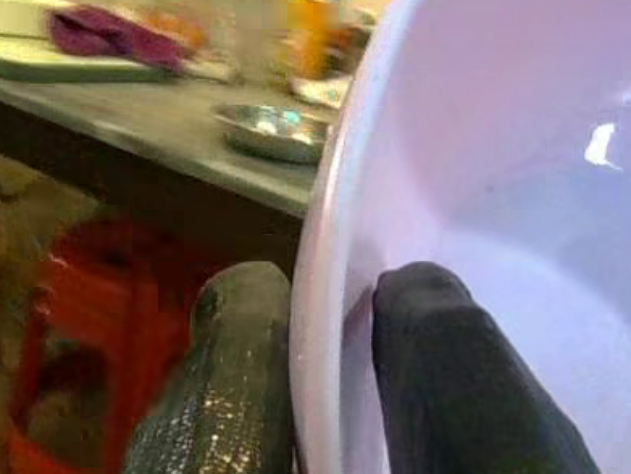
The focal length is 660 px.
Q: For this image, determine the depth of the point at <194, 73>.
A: 1049mm
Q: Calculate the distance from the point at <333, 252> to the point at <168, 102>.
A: 823mm
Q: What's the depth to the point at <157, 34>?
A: 970mm
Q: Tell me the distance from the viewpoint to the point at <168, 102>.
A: 851mm
